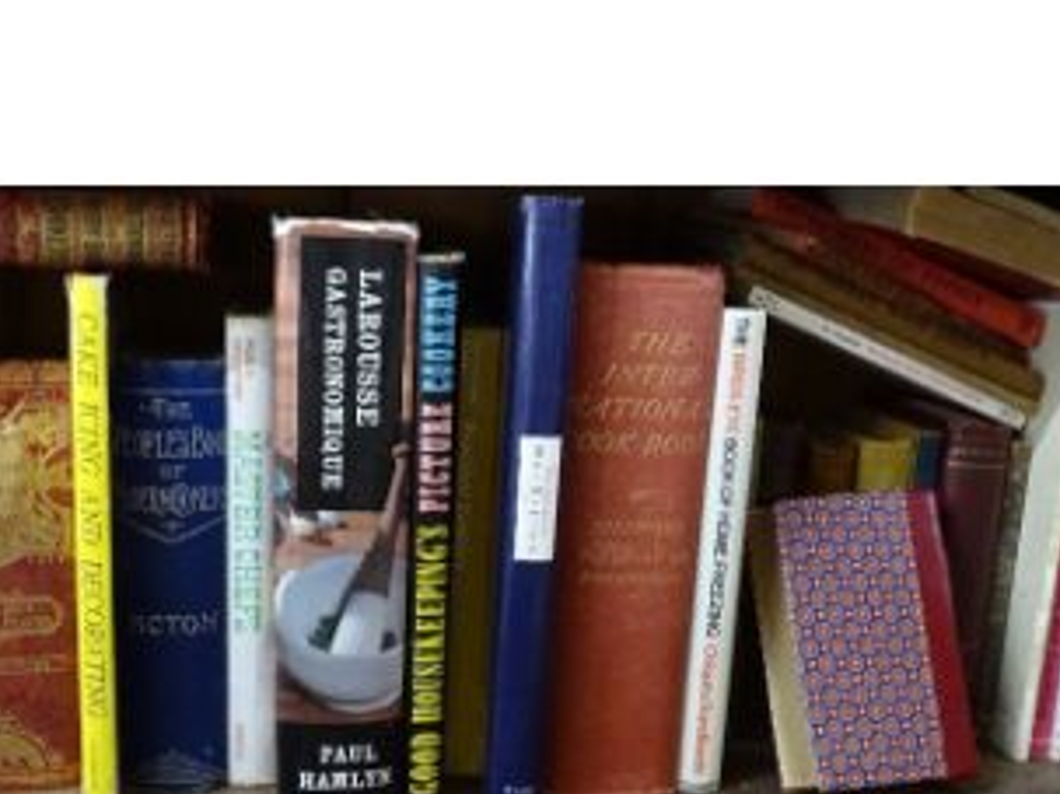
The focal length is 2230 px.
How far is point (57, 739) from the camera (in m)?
1.006
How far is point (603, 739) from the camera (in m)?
1.014
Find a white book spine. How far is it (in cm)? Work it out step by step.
Pixel: (722, 550)
Edge pixels: (697, 792), (746, 309)
Span in pixels = sqrt((746 - 697)^2 + (792 - 309)^2) = 485 px
True span: about 21.9 cm
Depth = focal length * true span / span in pixels = 2230 * 21.9 / 485 = 100.7 cm
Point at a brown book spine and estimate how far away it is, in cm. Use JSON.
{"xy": [627, 526], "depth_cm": 99.4}
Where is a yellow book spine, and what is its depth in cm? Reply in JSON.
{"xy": [96, 554], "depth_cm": 95.7}
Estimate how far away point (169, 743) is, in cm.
101.1
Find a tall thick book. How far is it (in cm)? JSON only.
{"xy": [530, 498], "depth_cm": 95.6}
